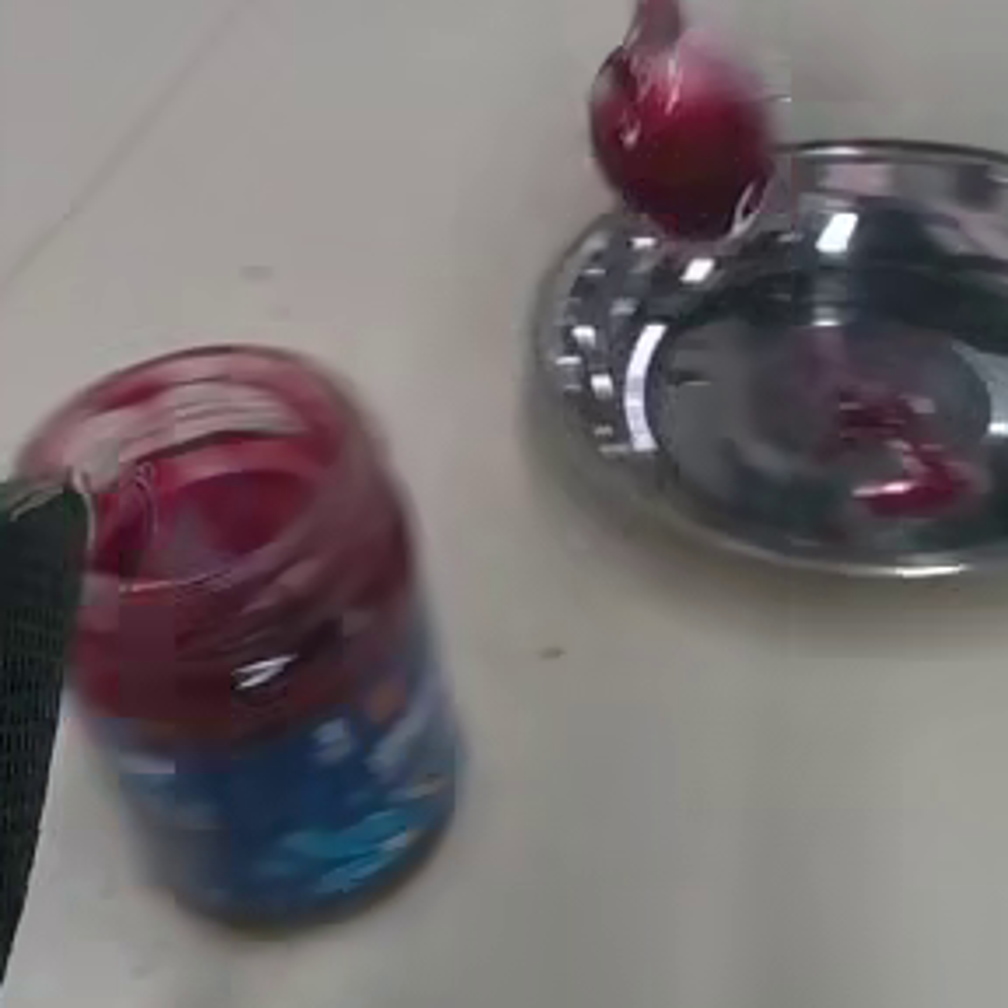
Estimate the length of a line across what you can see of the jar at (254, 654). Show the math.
Actual size ~ 9.0 cm
Edge pixels: (179, 355), (322, 918)
Size in pixels = sqrt((322 - 179)**2 + (918 - 355)**2) = 581 px
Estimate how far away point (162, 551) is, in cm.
19.6
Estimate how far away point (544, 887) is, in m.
0.222
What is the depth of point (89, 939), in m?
0.225
